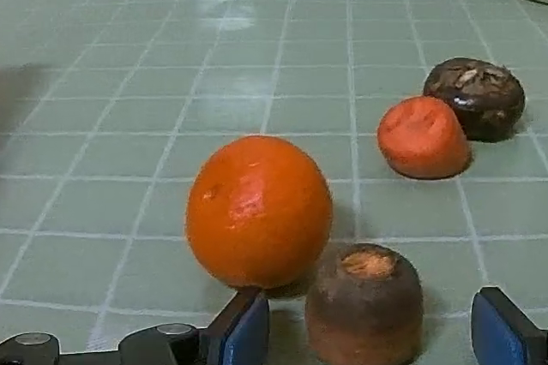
[request] To shift a digital zoom from framing the dark brown fruit at (476, 98) to framing the bigger orange at (259, 212), which horizontal direction must the view pan in the image, left or right?
Options: right | left
[reply] left
[request] Seen from the camera, does reaching the bigger orange at (259, 212) from its right put the hand between the small brown fruit at (364, 308) and the bigger orange at (259, 212)?
Options: yes | no
[reply] yes
[request] Is it correct to say that the small brown fruit at (364, 308) sits farther from the camera than the dark brown fruit at (476, 98)?
Options: yes | no
[reply] no
[request] Suppose a radar at the camera lens pinged once. Would the echo off the bigger orange at (259, 212) arrive before the echo off the dark brown fruit at (476, 98)?
Options: no | yes
[reply] yes
[request] If you cut the photo vertically between the small brown fruit at (364, 308) and the dark brown fruit at (476, 98), would the dark brown fruit at (476, 98) be on the left-hand piece?
Options: yes | no
[reply] no
[request] If the image is covered over from the top downward, is the dark brown fruit at (476, 98) hidden before the bigger orange at (259, 212)?
Options: yes | no
[reply] yes
